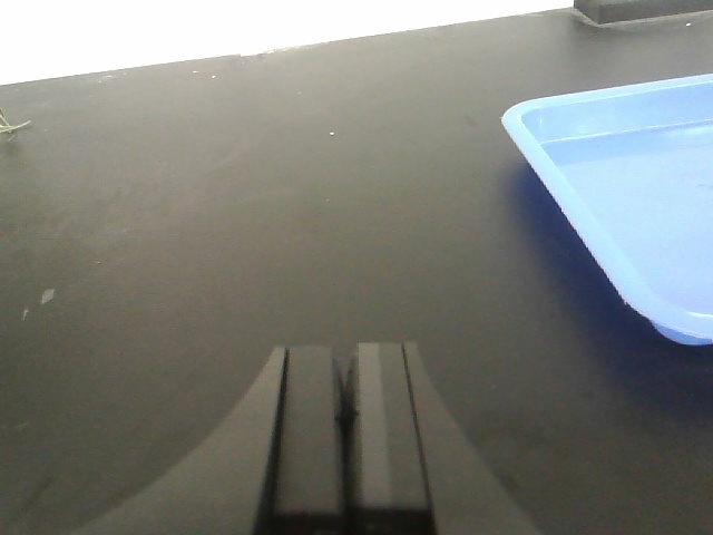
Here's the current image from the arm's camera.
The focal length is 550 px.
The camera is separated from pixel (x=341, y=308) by 0.315 metres.
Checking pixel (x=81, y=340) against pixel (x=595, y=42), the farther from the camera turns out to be pixel (x=595, y=42).
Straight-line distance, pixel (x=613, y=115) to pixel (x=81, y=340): 0.406 metres.
